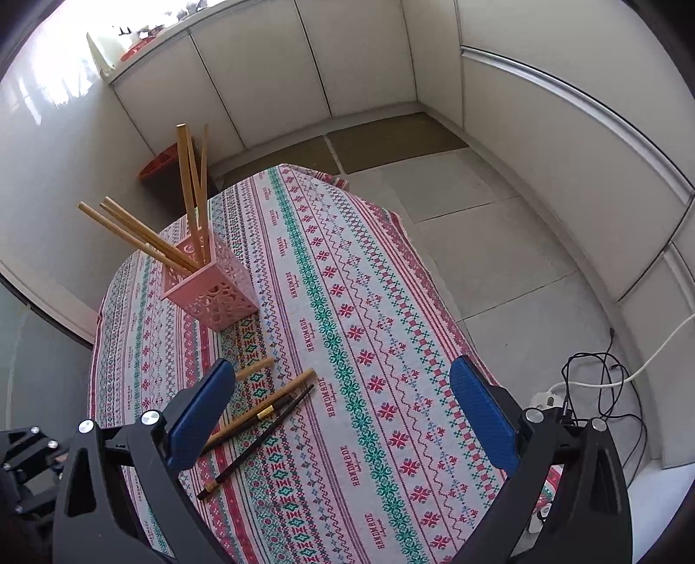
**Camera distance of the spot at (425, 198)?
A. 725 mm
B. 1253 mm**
A

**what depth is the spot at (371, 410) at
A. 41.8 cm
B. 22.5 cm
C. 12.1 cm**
B

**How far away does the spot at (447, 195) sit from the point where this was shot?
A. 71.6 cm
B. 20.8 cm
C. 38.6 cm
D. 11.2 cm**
A

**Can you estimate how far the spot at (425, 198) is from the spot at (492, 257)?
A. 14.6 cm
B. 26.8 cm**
B

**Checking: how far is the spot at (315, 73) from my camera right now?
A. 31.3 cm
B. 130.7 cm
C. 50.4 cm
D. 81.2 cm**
D

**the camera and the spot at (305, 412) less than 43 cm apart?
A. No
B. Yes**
B

